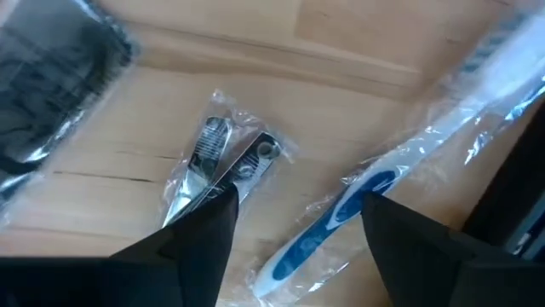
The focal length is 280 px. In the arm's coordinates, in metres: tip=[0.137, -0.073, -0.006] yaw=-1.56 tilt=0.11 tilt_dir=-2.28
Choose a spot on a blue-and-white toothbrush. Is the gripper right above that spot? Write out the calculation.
Blue-and-white toothbrush: pixel (506, 63)
Where the gripper would land: (297, 193)
Offset right in the image ≈ 0.075 m
Offset up in the image ≈ 0.051 m
Image right, in the arm's axes = (cos(yaw), sin(yaw)) = (cos(-1.56), sin(-1.56)) = (0.011, -1.000)
Image up, in the arm's axes = (-sin(yaw), cos(yaw)) = (1.000, 0.011)
Move = offset right · image right + offset up · image up = 0.075 · (0.011, -1.000) + 0.051 · (1.000, 0.011) = (0.052, -0.074) m
Target = tip + move = (0.137, -0.073) + (0.052, -0.074) = (0.189, -0.147) m
Distance to move = √(0.052² + (-0.074)²) = 0.090 m
Lined up (within 0.02 m)? 0.090 ≥ 0.02, so no
